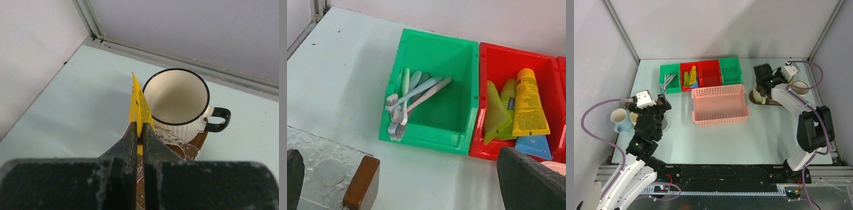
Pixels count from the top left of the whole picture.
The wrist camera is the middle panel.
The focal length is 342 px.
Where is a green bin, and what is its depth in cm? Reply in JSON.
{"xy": [429, 138], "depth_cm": 45.0}
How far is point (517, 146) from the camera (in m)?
0.433
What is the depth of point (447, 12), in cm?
65.3
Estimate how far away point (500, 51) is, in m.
0.524
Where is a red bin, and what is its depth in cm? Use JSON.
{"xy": [479, 146], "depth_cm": 44.6}
